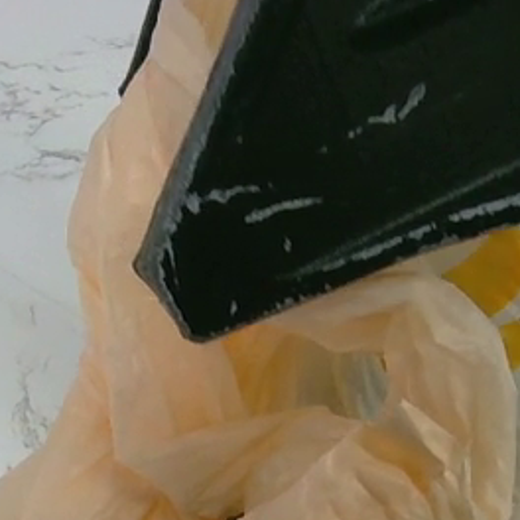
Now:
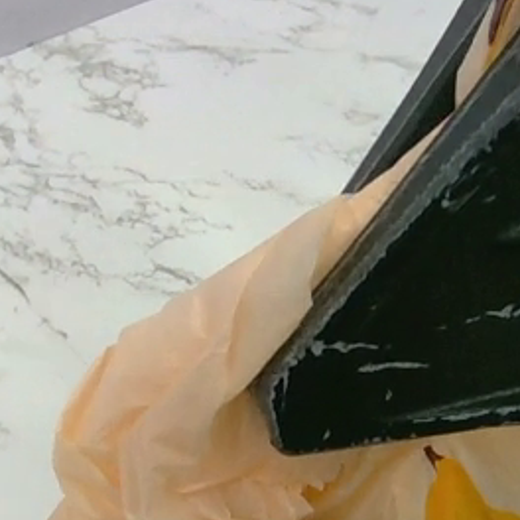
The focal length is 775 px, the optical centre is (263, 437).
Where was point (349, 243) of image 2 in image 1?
moved
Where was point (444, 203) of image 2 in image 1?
moved
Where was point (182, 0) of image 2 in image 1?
out of view
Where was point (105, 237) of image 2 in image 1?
out of view
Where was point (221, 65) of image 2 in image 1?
out of view
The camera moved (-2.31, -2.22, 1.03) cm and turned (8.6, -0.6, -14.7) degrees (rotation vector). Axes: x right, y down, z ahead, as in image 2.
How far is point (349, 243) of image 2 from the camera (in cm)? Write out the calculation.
Same point in image 1: it moved, so can't triangulate
Estimated depth ≈ 9.7 cm
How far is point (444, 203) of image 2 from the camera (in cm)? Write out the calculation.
Same point in image 1: it moved, so can't triangulate
Estimated depth ≈ 7.2 cm
